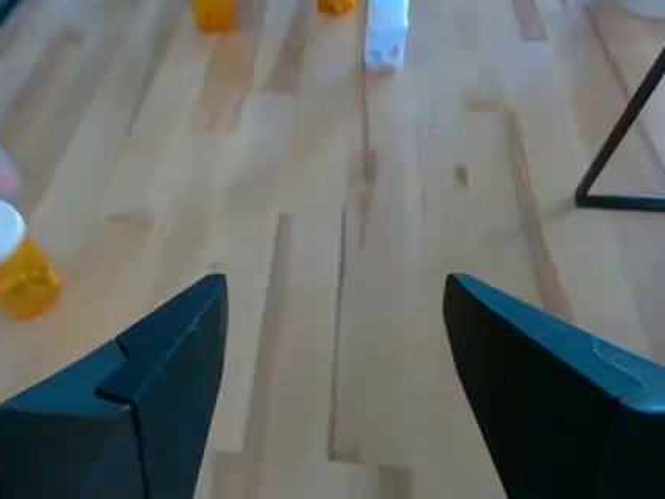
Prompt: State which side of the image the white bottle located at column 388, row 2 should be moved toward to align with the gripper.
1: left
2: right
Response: 1

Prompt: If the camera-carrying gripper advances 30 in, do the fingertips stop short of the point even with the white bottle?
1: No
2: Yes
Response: 1

